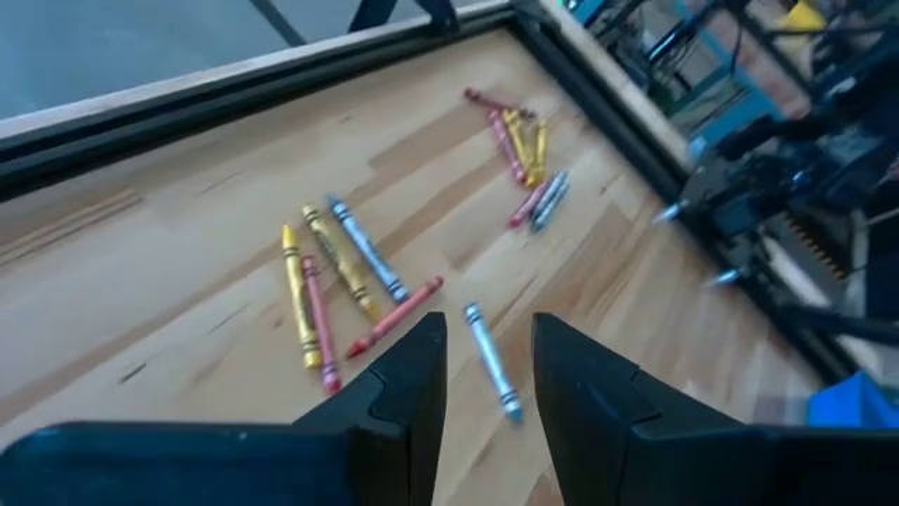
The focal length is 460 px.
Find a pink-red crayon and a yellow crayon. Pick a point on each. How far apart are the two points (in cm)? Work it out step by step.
Pink-red crayon: at (385, 325), depth ≈ 29.3 cm
Yellow crayon: at (288, 238), depth ≈ 28.7 cm
Offset in the image plane ≈ 8.2 cm
Depth offset = 29.3 − 28.7 = 0.6 cm
Total distance = √(offset in the image plane² + depth offset²) = √(8.2² + 0.6²) = 8.2 cm
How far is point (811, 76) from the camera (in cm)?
129.9
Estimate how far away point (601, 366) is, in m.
0.075
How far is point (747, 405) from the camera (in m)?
0.467
